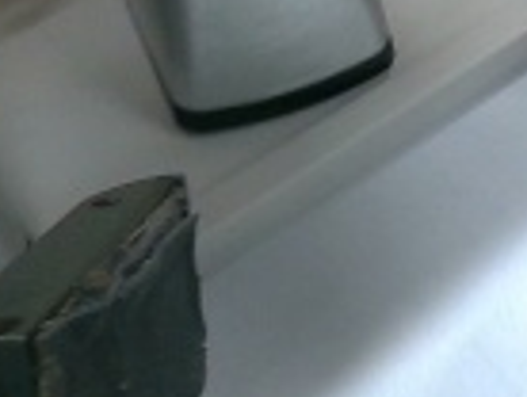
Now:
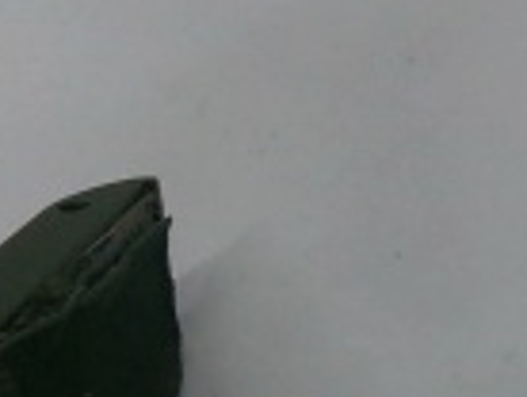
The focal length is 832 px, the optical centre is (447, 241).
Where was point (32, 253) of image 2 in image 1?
on the gripper
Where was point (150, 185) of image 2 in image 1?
on the gripper
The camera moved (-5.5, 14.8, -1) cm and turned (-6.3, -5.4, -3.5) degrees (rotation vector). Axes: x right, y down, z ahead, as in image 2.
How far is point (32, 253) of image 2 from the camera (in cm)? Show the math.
In image 1: it moves with the camera, so can't triangulate
Estimated depth: about 7.5 cm
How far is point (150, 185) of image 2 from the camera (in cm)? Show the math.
In image 1: it moves with the camera, so can't triangulate
Estimated depth: about 8.9 cm
